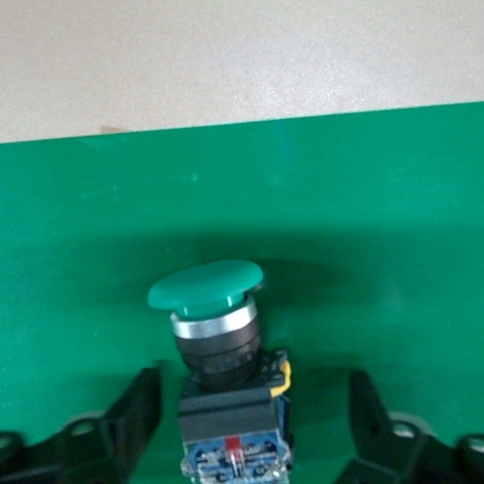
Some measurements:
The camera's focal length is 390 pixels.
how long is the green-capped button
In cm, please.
4.0 centimeters
